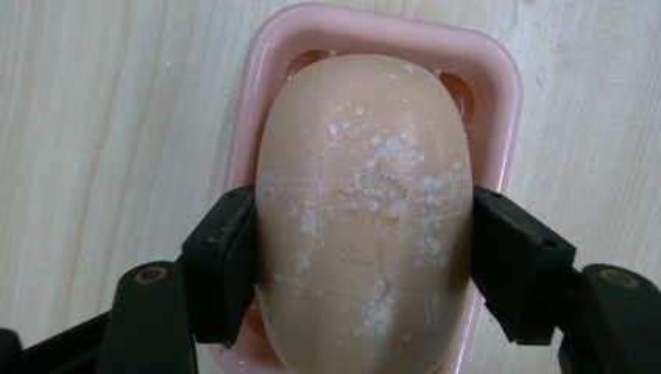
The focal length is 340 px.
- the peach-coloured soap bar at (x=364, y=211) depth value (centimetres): 7.3
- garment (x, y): Not in view.
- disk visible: NO.
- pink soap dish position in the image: (x=499, y=86)
